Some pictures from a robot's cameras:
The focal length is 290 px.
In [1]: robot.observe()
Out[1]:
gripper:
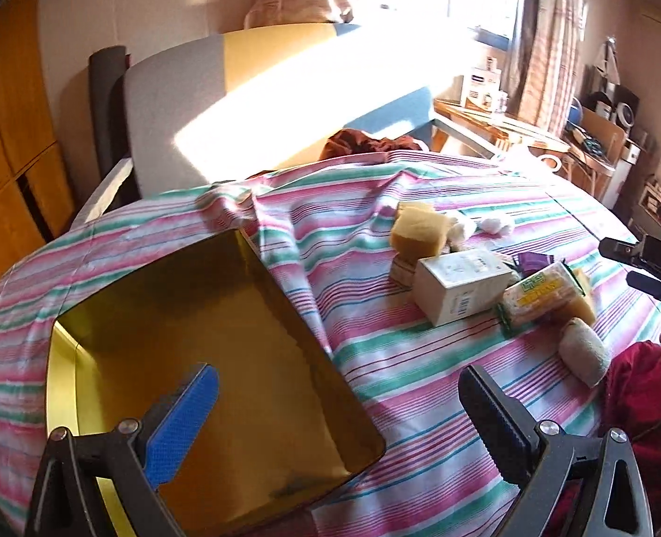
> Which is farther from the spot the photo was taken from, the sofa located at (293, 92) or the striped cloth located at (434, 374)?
I'd go with the sofa.
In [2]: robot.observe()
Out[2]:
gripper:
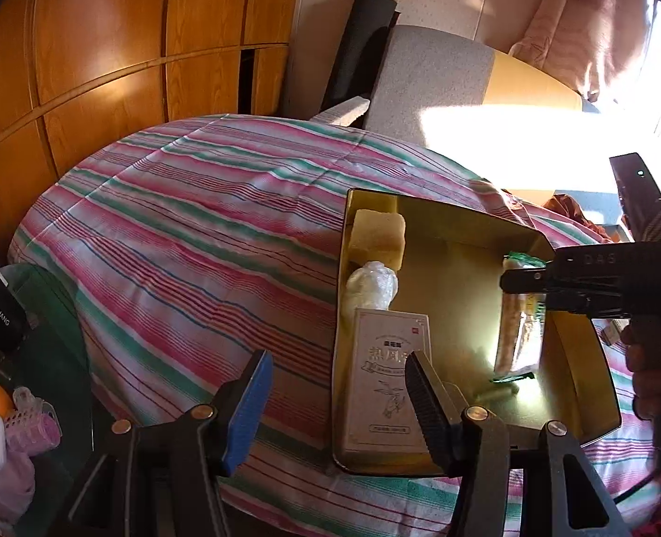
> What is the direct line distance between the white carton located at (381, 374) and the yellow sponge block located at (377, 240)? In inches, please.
About 5.9 inches apart.
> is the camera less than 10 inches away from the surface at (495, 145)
No.
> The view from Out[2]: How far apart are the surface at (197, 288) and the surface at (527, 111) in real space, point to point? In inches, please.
roughly 43.1 inches
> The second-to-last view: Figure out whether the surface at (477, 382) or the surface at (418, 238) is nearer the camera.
Going with the surface at (477, 382).
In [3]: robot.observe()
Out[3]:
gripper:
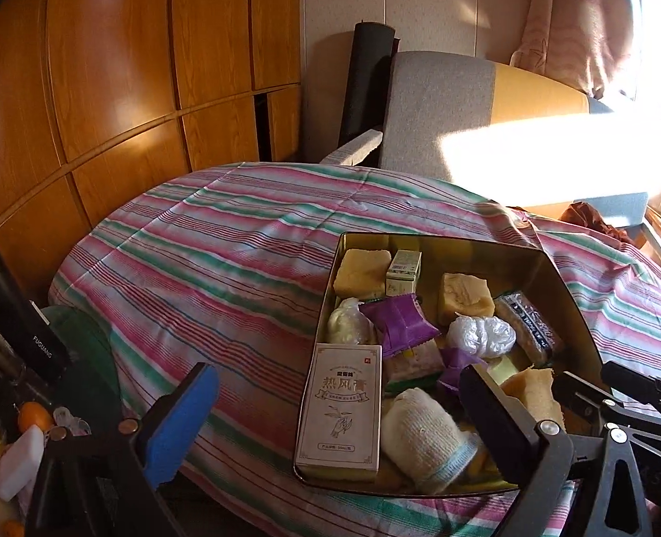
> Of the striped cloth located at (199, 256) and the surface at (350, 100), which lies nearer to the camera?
The closer one is the striped cloth located at (199, 256).
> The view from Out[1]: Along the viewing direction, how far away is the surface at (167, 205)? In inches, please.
About 17.9 inches from the camera.
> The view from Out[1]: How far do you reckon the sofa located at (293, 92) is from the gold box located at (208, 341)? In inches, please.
Somewhere around 34.0 inches.
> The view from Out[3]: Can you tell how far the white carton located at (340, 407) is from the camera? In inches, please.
6.9 inches.
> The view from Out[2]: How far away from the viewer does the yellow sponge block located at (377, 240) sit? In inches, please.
Its depth is about 11.0 inches.
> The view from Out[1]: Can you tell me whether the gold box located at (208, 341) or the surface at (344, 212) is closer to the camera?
The gold box located at (208, 341) is closest.
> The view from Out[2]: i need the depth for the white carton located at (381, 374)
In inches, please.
I'd estimate 6.3 inches.
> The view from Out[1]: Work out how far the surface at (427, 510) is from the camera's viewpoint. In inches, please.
Estimated at 5.9 inches.
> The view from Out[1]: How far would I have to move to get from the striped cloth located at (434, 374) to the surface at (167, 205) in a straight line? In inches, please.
I'd say 19.4 inches.
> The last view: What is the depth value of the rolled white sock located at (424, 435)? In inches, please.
Approximately 6.2 inches.
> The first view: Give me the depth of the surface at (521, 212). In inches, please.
Around 18.5 inches.
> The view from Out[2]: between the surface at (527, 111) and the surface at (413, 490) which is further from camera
The more distant is the surface at (527, 111).
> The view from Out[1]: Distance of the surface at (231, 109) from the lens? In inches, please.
31.8 inches or so.
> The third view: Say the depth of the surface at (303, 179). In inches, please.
About 22.9 inches.
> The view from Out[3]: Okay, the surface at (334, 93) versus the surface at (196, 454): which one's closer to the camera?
The surface at (196, 454) is in front.
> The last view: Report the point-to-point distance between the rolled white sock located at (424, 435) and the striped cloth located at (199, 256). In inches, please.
I get 14.5 inches.
